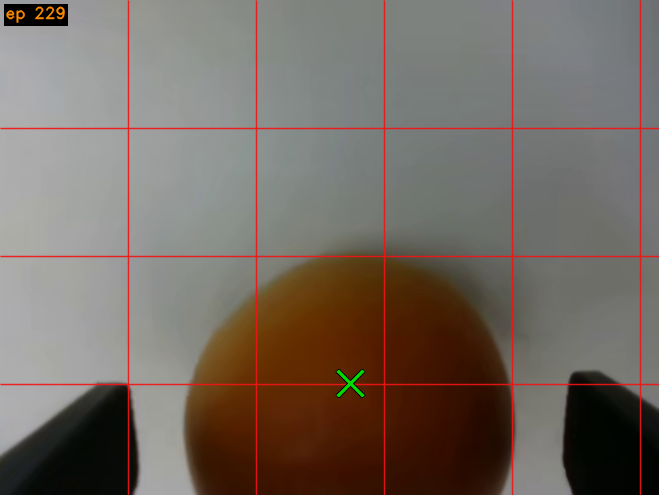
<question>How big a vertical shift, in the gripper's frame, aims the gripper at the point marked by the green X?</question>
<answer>up: 1.4 cm</answer>
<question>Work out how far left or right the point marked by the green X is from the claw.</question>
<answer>left: 0.1 cm</answer>
